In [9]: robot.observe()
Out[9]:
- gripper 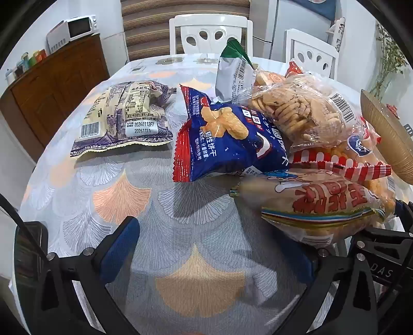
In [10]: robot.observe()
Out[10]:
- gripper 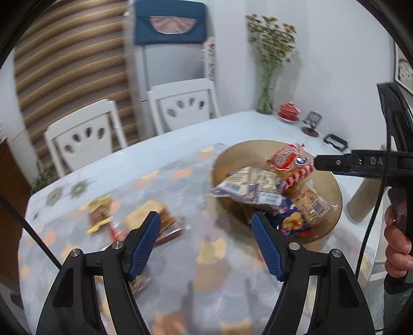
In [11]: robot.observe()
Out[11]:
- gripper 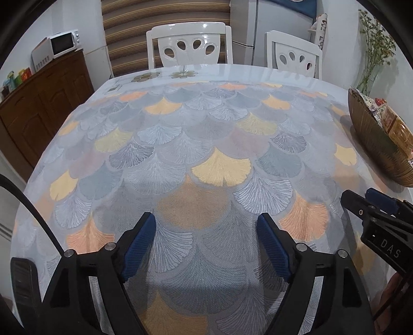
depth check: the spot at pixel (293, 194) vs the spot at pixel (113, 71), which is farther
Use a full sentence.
Comparing the spot at pixel (293, 194) with the spot at pixel (113, 71), the object at greater depth is the spot at pixel (113, 71).
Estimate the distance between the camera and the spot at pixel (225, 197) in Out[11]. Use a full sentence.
The spot at pixel (225, 197) in Out[11] appears at a camera distance of 131 mm.
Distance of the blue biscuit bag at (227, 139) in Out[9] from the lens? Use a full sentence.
The camera is separated from the blue biscuit bag at (227, 139) in Out[9] by 97 mm.
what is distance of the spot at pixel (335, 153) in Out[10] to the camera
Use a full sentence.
The scene depth at the spot at pixel (335, 153) in Out[10] is 482 mm.
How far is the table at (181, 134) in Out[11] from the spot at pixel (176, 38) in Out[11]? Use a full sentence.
The straight-line distance between the table at (181, 134) in Out[11] and the spot at pixel (176, 38) in Out[11] is 603 mm.
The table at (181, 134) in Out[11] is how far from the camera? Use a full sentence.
By my estimate, the table at (181, 134) in Out[11] is 182 mm from the camera.
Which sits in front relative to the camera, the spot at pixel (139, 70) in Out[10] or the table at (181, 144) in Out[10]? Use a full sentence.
Weighing the spot at pixel (139, 70) in Out[10] against the table at (181, 144) in Out[10] for camera distance, the nearer is the table at (181, 144) in Out[10].
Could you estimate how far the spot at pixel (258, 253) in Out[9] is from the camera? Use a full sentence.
Relative to the camera, the spot at pixel (258, 253) in Out[9] sits at a depth of 95 mm.
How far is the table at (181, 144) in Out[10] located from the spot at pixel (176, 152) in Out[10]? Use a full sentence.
Taking depth into account, the table at (181, 144) in Out[10] and the spot at pixel (176, 152) in Out[10] are 49 mm apart.
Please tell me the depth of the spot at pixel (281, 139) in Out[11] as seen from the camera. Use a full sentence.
The z-distance from the camera to the spot at pixel (281, 139) in Out[11] is 180 mm.
